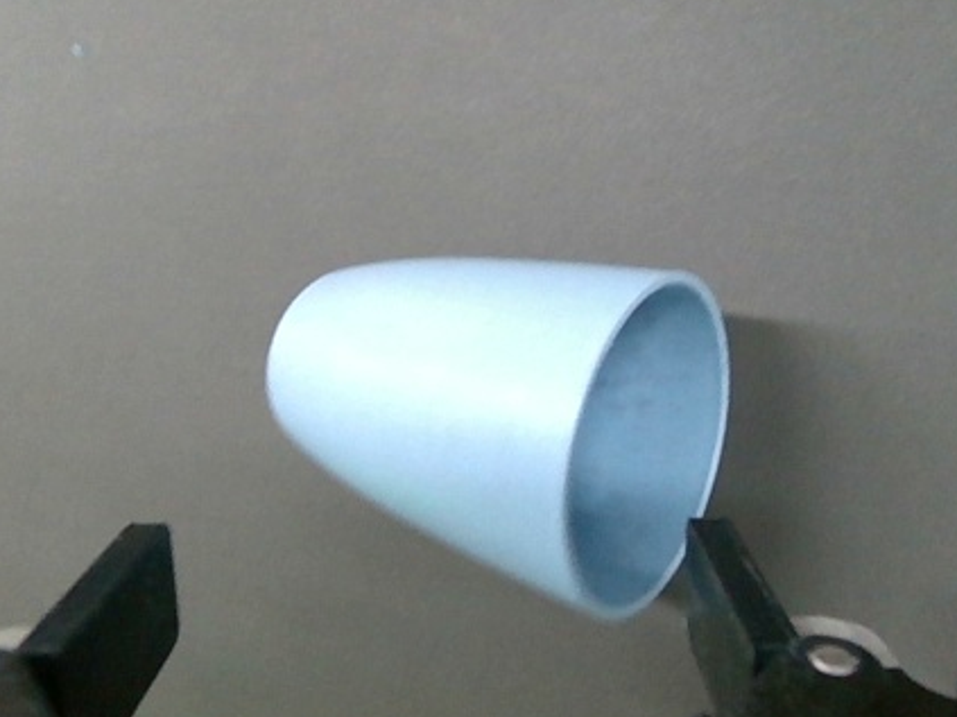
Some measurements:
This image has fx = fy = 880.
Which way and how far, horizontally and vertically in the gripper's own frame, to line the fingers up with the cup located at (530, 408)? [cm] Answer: 1.9 right, 2.9 up
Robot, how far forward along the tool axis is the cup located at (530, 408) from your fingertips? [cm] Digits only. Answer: 1.4
